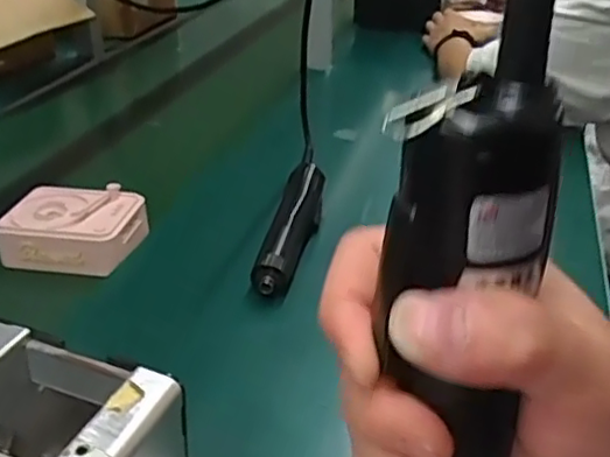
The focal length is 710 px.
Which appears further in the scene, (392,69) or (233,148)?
(392,69)

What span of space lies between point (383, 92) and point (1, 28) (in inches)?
25.00

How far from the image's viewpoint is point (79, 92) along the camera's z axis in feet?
4.011

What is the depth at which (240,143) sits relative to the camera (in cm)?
113.7

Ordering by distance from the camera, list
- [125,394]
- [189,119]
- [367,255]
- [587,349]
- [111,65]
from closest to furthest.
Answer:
[587,349] → [367,255] → [125,394] → [189,119] → [111,65]

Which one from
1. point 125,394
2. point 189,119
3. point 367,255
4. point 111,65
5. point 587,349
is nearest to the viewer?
point 587,349

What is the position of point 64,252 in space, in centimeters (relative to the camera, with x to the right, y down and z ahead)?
(-22.7, 2.3, 66.3)

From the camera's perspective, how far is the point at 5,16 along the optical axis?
1084 millimetres

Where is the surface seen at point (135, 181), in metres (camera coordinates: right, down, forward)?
(-0.284, -0.079, 1.182)

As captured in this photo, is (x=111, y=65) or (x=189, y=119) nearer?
(x=189, y=119)

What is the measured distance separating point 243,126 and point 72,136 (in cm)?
34.6

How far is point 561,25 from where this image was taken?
0.888 meters

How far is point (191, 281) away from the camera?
116.1 centimetres

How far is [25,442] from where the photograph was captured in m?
0.357

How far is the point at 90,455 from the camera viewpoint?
27.9cm

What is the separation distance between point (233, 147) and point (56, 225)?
0.500 meters

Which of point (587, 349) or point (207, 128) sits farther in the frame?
point (207, 128)

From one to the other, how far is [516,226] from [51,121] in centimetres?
116.7

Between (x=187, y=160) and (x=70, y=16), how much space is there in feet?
1.054

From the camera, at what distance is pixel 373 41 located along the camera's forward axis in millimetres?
1257

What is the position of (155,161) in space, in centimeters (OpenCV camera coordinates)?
(-24.7, -11.1, 116.4)

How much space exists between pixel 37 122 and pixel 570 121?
2.792 feet

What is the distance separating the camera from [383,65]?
125.7cm
